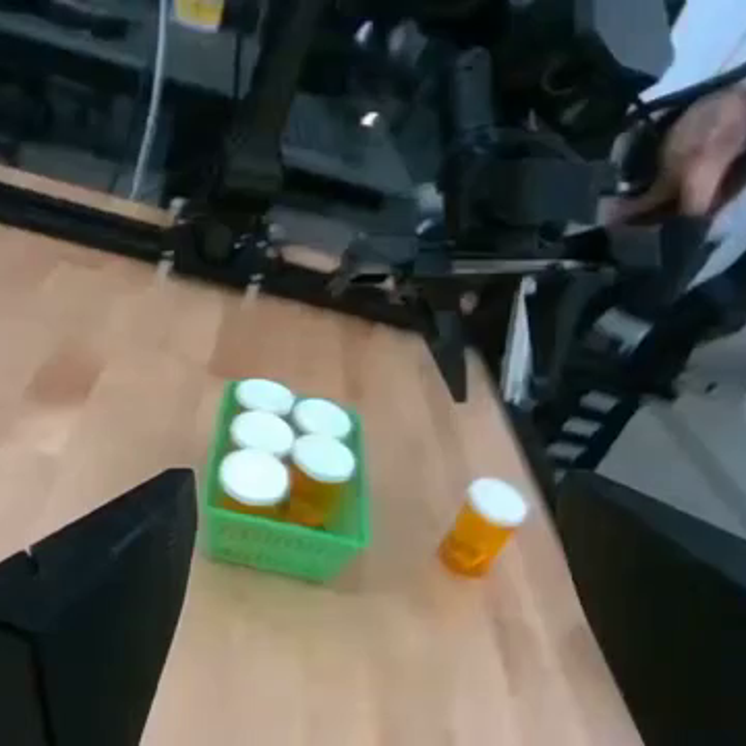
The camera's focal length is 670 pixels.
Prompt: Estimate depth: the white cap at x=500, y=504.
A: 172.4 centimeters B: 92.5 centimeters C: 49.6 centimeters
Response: C

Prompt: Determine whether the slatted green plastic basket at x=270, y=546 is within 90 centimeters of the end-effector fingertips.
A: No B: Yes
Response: B

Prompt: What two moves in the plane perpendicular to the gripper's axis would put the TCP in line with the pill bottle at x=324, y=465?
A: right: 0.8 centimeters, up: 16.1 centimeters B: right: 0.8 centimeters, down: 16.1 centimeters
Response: B

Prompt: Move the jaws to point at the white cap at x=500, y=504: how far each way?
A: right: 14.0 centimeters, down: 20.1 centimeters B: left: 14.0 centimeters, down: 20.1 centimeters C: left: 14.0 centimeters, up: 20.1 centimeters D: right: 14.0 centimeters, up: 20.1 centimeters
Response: A

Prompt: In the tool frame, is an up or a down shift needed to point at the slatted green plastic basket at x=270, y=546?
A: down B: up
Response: A

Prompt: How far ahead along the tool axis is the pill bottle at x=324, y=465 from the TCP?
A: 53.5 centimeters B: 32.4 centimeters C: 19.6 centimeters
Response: B

